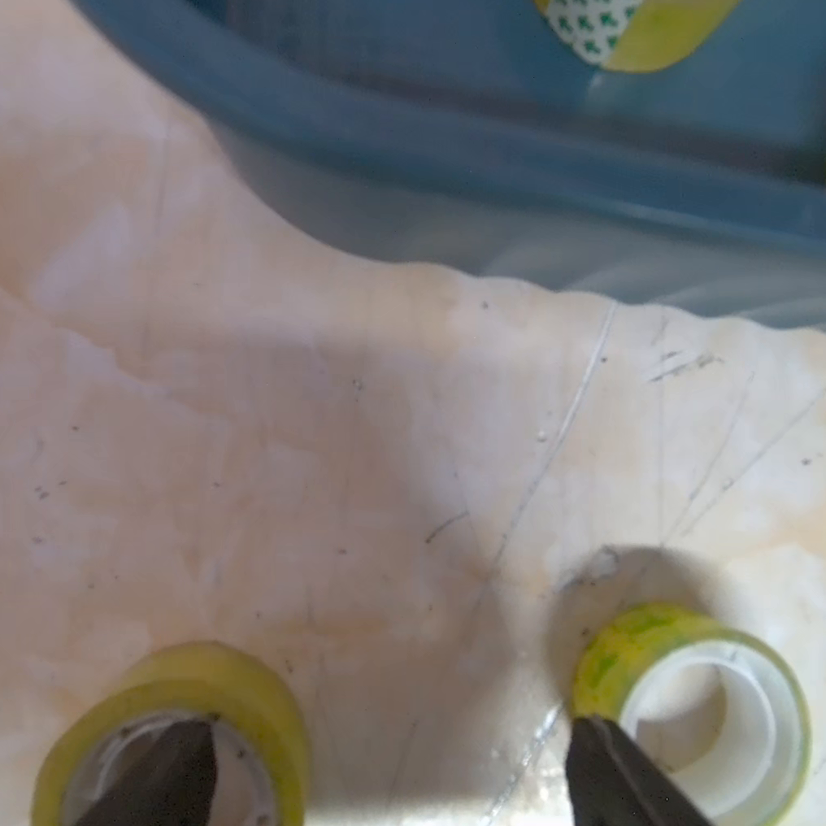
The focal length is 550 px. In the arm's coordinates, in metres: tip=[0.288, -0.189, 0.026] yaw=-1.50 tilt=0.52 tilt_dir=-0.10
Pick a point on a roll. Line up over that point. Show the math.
Roll: at (267, 706)
Spot straight below the gripper: (381, 708)
Error right in the image ≈ -0.021 m
Error up in the image ≈ 0.005 m
Image right, in the arm's axes = (cos(yaw), sin(yaw)) = (cos(-1.50), sin(-1.50)) = (0.071, -0.997)
Image up, in the arm's axes = (-sin(yaw), cos(yaw)) = (0.997, 0.071)
Move = error right · image right + error up · image up = -0.021 · (0.071, -0.997) + 0.005 · (0.997, 0.071) = (0.003, 0.021) m
Target = tip + move = (0.288, -0.189) + (0.003, 0.021) = (0.291, -0.168) m
Distance to move = √(0.003² + 0.021²) = 0.021 m
Lined up already (within 0.02 m)? 0.021 ≥ 0.02, so no
